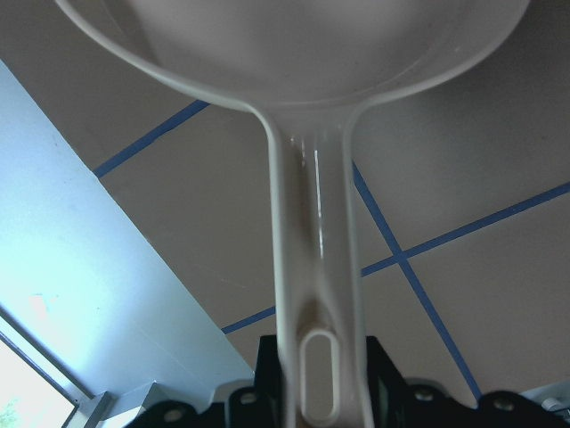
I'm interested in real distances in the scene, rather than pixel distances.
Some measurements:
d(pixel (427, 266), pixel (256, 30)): 0.31 m
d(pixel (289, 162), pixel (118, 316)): 1.58 m
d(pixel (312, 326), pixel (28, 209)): 1.52 m
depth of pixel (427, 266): 0.43 m
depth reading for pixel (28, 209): 1.38 m
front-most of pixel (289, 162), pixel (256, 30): pixel (289, 162)
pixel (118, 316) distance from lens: 1.54 m
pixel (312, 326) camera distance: 0.14 m
